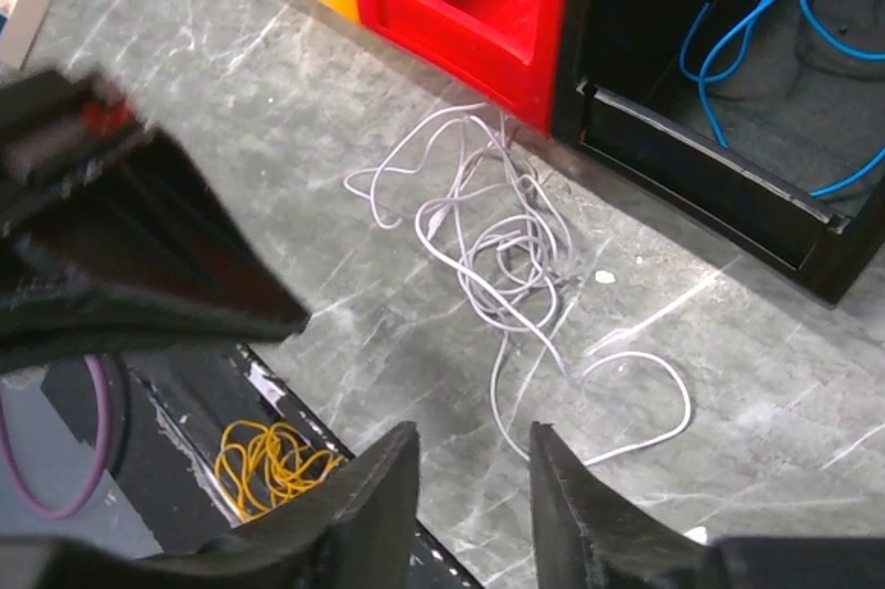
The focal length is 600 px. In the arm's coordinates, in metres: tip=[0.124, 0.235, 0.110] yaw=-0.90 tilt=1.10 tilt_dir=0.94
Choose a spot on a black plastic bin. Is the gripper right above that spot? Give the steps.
Black plastic bin: at (806, 110)
Where the gripper would land: (600, 445)
Gap right in the image ≈ 0.082 m
Gap up in the image ≈ 0.120 m
Image right, in the arm's axes = (cos(yaw), sin(yaw)) = (cos(-0.90), sin(-0.90)) = (0.622, -0.783)
Image up, in the arm's axes = (-sin(yaw), cos(yaw)) = (0.783, 0.622)
Move = gap right × image right + gap up × image up = 0.082 × (0.622, -0.783) + 0.120 × (0.783, 0.622) = (0.145, 0.010) m
Target = tip + move = (0.124, 0.235) + (0.145, 0.010) = (0.269, 0.245) m
Distance to move = √(0.145² + 0.010²) = 0.145 m
Lined up (within 0.02 m)? 0.145 ≥ 0.02, so no
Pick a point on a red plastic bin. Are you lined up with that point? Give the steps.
Red plastic bin: at (498, 44)
Where the gripper would land: (600, 445)
Gap right in the image ≈ -0.019 m
Gap up in the image ≈ 0.148 m
Image right, in the arm's axes = (cos(yaw), sin(yaw)) = (cos(-0.90), sin(-0.90)) = (0.622, -0.783)
Image up, in the arm's axes = (-sin(yaw), cos(yaw)) = (0.783, 0.622)
Move = gap right × image right + gap up × image up = -0.019 × (0.622, -0.783) + 0.148 × (0.783, 0.622) = (0.104, 0.107) m
Target = tip + move = (0.124, 0.235) + (0.104, 0.107) = (0.228, 0.342) m
Distance to move = √(0.104² + 0.107²) = 0.149 m
Lined up (within 0.02 m)? 0.149 ≥ 0.02, so no
